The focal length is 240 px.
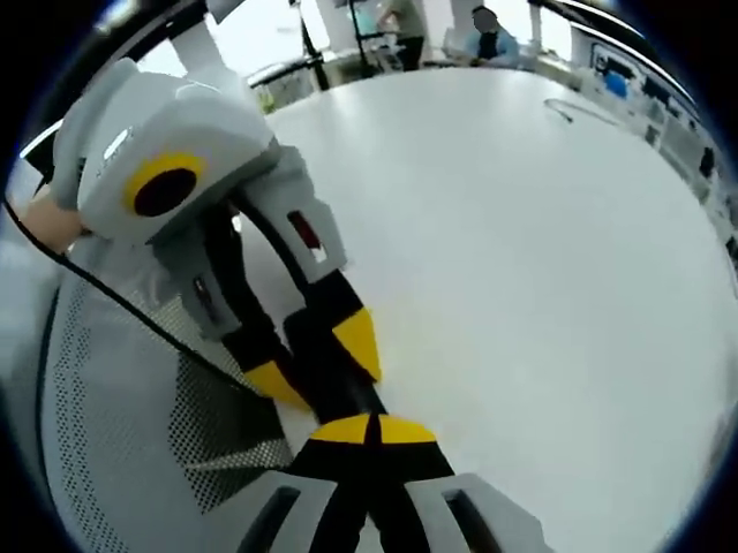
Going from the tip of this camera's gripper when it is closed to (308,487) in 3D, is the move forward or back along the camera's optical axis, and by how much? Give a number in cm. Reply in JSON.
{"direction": "back", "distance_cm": 8.0}

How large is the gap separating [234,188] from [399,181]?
181 millimetres

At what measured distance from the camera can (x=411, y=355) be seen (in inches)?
5.98

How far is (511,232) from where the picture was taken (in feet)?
0.585

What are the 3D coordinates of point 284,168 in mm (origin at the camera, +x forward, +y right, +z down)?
(90, -37, -55)

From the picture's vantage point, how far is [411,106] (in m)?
0.326

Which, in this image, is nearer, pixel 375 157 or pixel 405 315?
pixel 405 315

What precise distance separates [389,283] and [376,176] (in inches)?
5.22

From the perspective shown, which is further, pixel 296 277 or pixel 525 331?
pixel 525 331

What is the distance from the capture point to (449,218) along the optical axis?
0.641 ft

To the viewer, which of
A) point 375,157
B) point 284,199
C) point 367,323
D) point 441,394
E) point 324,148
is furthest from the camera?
point 324,148

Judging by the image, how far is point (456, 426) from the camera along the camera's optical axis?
0.414ft

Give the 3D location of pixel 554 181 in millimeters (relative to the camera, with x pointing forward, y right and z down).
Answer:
(198, 212, -134)

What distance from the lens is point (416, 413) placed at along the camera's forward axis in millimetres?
135

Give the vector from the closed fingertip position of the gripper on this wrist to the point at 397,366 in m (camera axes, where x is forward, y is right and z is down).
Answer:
(0.022, 0.006, -0.011)

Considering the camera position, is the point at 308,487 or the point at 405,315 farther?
the point at 405,315

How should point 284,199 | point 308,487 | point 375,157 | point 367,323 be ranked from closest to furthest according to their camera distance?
1. point 308,487
2. point 284,199
3. point 367,323
4. point 375,157

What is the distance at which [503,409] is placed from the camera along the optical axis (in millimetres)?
124

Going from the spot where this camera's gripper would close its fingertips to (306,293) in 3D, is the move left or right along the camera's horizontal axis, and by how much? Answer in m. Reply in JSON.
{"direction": "left", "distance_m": 0.040}

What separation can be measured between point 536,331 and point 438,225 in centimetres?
11.6

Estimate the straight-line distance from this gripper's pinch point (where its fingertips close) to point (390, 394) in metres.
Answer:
0.016

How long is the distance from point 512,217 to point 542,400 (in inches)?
6.11

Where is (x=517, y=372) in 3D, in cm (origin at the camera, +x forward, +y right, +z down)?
(13.2, 9.5, 4.9)

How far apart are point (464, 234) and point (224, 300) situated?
0.177 meters

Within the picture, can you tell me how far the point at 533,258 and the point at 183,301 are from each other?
0.778 ft

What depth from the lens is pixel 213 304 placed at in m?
0.101

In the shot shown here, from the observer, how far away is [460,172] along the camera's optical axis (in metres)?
0.222
